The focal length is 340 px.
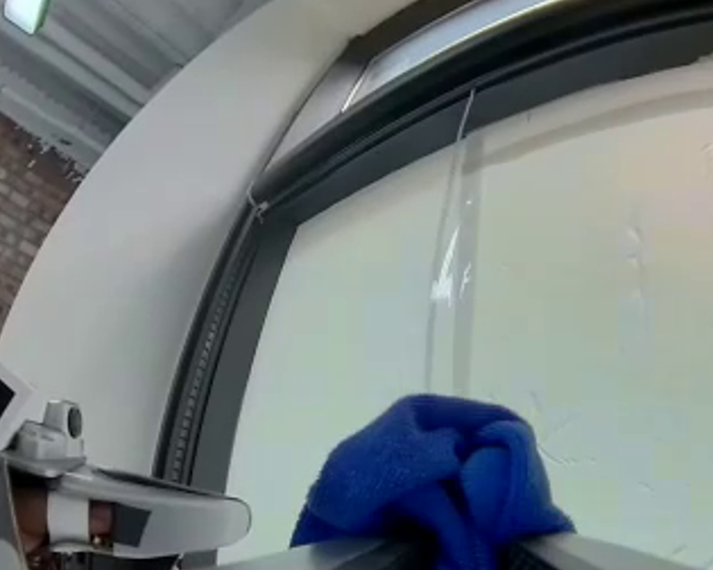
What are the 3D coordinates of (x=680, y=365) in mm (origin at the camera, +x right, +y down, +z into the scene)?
(205, 43, 150)

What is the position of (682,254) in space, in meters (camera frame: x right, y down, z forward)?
(0.236, -0.037, 0.183)

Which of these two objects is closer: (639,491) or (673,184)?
(639,491)

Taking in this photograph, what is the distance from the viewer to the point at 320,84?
100.5 cm

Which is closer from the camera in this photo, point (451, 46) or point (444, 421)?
point (444, 421)

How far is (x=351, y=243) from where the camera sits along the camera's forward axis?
0.532 metres

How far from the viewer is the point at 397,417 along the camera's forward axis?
3.80 inches

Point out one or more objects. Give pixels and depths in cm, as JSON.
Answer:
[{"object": "cloth", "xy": [431, 473], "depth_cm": 8.0}]

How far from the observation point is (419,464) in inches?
3.24

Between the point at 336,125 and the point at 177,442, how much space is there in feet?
1.668

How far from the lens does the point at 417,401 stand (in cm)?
9.8

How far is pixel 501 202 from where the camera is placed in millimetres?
352

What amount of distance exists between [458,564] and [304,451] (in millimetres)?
344

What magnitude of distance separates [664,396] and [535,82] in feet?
1.251

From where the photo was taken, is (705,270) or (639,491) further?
(705,270)

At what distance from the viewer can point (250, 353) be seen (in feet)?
1.920

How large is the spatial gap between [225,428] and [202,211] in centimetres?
41.5

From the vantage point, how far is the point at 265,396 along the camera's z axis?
1.649 feet
